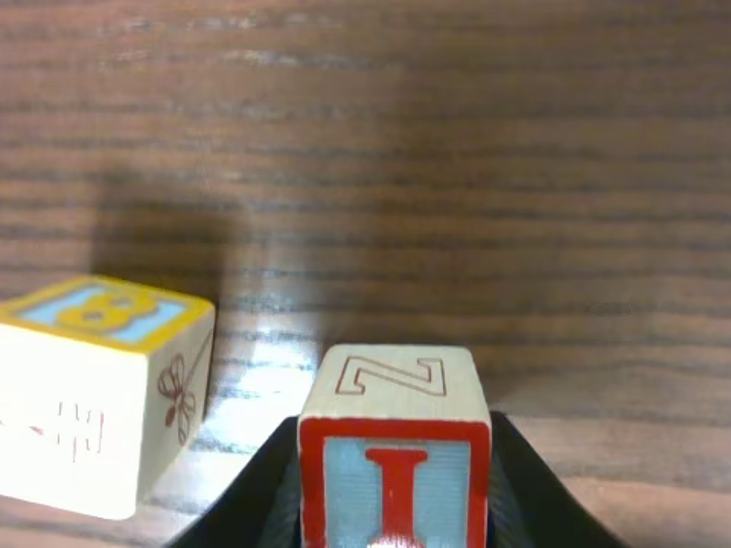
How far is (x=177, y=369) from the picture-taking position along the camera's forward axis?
91mm

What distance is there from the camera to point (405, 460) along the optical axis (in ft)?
0.25

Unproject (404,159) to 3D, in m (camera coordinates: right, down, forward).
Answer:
(0.008, -0.023, 0.097)

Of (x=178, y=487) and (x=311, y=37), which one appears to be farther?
(x=178, y=487)

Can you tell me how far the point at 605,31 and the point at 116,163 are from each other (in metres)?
0.10

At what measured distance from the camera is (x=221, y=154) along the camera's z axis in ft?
0.33

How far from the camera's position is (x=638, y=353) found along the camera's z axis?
0.328ft

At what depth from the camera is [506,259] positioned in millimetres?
99

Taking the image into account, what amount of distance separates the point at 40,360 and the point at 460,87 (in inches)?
3.38

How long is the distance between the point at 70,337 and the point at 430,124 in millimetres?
72

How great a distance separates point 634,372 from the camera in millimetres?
101

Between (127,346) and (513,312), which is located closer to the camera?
(127,346)

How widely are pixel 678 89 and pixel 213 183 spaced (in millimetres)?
91

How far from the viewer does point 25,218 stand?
0.11m

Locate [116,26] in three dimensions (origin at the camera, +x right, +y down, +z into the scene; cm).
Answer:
(-4.8, -4.8, 9.7)

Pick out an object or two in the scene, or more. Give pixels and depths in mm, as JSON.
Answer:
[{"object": "yellow-bordered cube", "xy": [87, 399], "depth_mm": 80}]

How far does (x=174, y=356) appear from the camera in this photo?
8.9 cm
